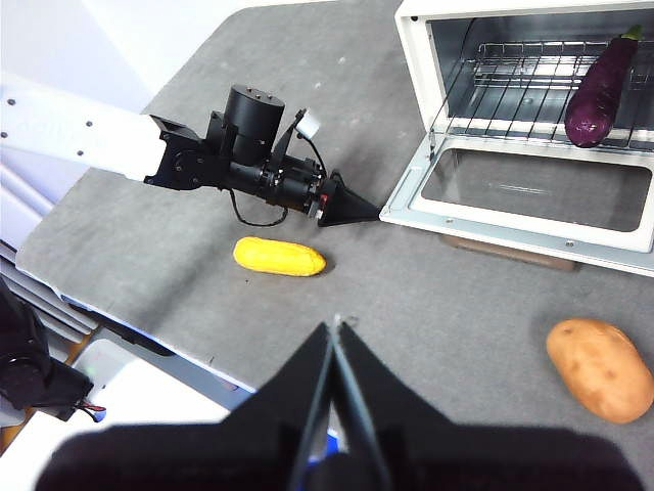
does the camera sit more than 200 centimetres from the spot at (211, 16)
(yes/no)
No.
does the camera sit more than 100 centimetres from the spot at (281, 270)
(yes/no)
No.
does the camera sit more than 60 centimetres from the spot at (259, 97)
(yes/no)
No.
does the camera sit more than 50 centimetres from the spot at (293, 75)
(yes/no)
Yes.
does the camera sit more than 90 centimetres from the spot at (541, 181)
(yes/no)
No.
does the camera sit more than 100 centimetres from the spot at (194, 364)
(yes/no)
No.
